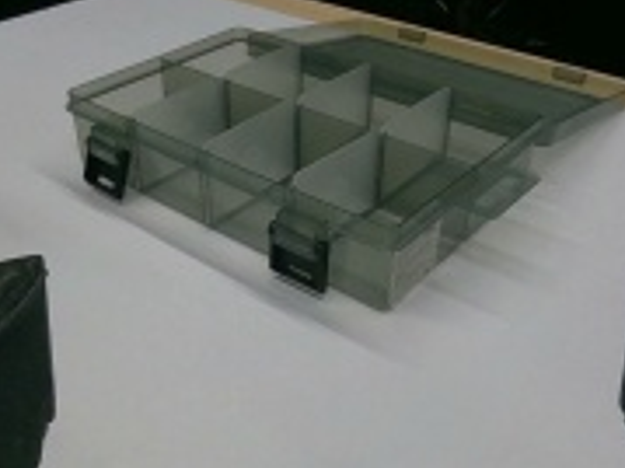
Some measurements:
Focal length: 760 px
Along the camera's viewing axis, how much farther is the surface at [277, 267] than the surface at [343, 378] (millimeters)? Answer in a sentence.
The surface at [277, 267] is more remote from the camera than the surface at [343, 378] by 45 millimeters.
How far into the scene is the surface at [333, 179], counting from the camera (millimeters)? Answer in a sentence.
The distance from the camera to the surface at [333, 179] is 326 millimeters.
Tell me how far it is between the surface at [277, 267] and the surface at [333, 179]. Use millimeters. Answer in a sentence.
The estimated distance from the surface at [333, 179] to the surface at [277, 267] is 45 millimeters.
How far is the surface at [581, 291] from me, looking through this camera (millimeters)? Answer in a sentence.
The surface at [581, 291] sits 318 millimeters from the camera.
